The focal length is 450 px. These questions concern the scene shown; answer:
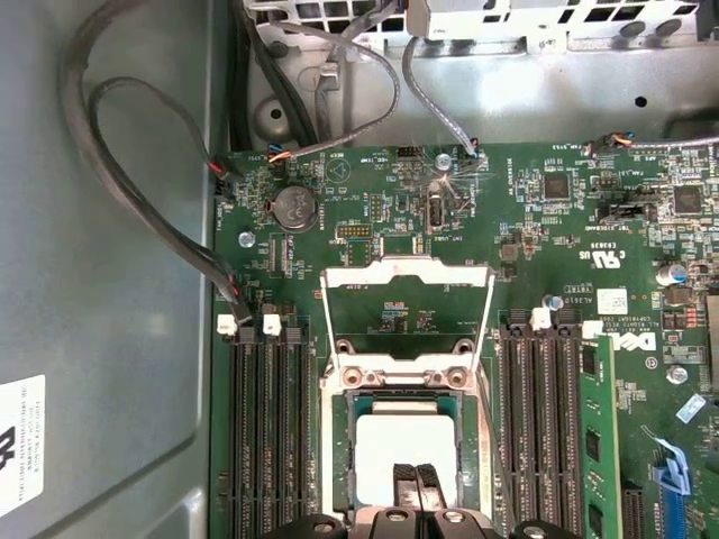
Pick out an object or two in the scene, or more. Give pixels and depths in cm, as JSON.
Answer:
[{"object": "cpu cover", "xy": [408, 267], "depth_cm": 15.4}]

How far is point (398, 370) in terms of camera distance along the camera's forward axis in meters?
0.197

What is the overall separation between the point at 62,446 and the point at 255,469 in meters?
0.100

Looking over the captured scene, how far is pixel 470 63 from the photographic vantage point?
22.9 centimetres

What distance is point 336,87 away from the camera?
23.4cm

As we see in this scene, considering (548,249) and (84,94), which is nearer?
(84,94)

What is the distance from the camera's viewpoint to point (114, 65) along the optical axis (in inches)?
5.51

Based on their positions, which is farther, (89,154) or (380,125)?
(380,125)

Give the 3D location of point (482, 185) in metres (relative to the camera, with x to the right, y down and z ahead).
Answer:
(0.057, -0.041, 0.209)

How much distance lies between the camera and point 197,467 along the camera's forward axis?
197mm

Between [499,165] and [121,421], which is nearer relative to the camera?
[121,421]

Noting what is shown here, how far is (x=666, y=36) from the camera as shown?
0.222 m

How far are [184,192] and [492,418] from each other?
0.547 ft

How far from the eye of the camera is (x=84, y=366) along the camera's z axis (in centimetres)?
12.8

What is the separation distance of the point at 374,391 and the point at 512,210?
10.4 cm

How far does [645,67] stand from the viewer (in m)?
0.222

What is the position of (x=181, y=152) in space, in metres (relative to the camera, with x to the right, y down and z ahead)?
(-0.075, -0.051, 0.187)

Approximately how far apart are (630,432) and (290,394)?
153mm
